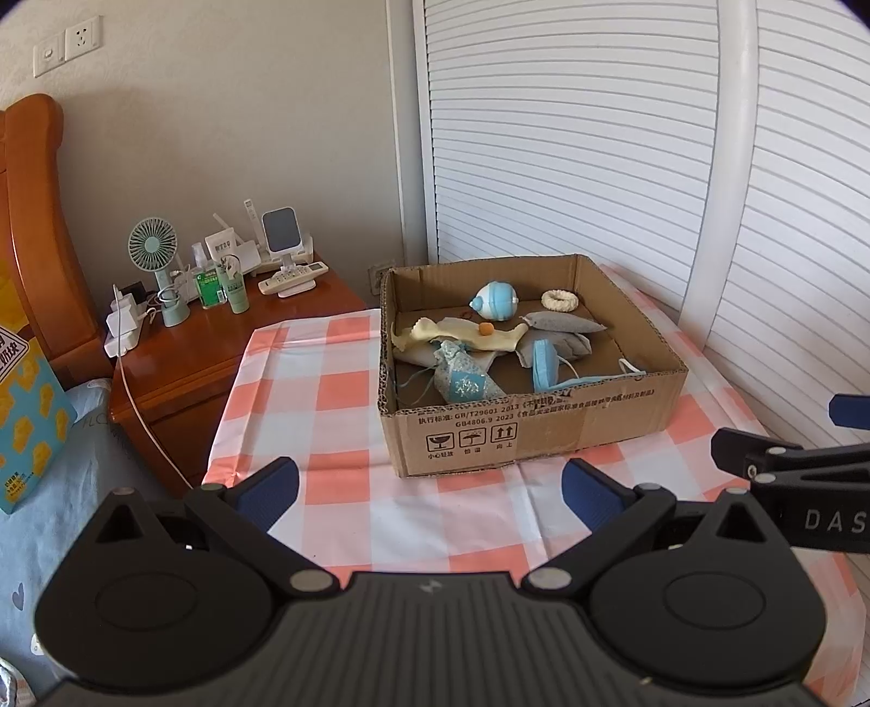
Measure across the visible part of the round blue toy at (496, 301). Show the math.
Physical size ≈ 4.7 cm
Opposite edges: (481, 288), (513, 315)
Size in pixels = sqrt((513 - 481)^2 + (315 - 288)^2) = 42 px
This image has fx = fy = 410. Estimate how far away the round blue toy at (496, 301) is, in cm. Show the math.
Distance from the camera = focal length * physical size / size in pixels = 410 * 4.7 / 42 = 45.9 cm
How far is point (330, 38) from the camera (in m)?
0.679
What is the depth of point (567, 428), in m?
0.298
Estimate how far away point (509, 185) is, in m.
0.725
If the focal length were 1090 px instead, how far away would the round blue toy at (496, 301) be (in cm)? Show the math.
Distance from the camera = focal length * physical size / size in pixels = 1090 * 4.7 / 42 = 122.0 cm
